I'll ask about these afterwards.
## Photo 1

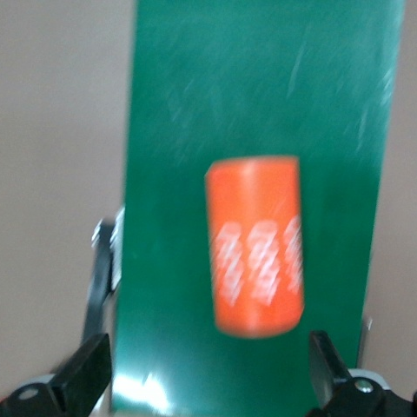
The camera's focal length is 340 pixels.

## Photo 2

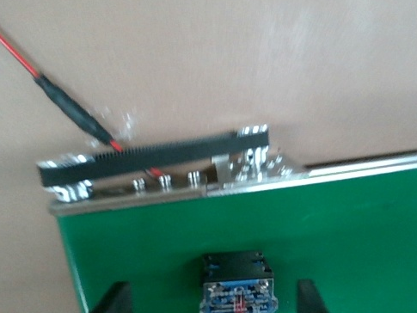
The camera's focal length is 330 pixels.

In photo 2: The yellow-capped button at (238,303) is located 1.4 cm from the end effector's fingertips.
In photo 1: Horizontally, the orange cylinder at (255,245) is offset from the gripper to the right.
